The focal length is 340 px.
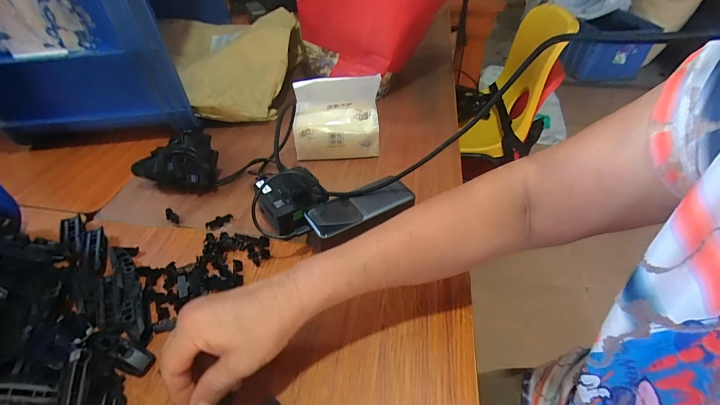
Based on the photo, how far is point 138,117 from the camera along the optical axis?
582mm

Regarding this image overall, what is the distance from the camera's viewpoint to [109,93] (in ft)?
1.777

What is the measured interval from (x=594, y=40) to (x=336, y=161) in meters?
2.365

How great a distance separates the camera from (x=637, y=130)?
211 millimetres

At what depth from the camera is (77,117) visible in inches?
22.19

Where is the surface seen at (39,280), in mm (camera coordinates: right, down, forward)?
(-342, 83, 358)

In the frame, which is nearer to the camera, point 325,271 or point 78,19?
point 325,271

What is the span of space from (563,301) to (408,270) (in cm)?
89.0

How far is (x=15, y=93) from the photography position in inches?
20.88

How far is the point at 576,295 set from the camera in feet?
3.134

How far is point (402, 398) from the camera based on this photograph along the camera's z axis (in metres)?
0.294

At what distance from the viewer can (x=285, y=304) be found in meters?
0.259

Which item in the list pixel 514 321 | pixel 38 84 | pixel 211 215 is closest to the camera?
pixel 211 215

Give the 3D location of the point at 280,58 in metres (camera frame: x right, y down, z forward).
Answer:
(-0.165, -0.298, 0.696)

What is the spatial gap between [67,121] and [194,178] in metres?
0.291

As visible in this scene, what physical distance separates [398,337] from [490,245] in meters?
0.127

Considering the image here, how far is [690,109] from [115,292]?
49.7 centimetres

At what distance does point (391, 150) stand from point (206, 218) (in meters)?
0.299

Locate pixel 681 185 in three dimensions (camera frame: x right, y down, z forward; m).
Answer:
(0.193, -0.010, 0.201)

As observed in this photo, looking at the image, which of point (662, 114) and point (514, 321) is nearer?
point (662, 114)

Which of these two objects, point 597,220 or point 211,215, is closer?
point 597,220

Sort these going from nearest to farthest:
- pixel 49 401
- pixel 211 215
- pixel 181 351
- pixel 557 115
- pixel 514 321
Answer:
pixel 181 351 < pixel 49 401 < pixel 211 215 < pixel 514 321 < pixel 557 115

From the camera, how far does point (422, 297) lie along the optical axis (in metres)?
0.365
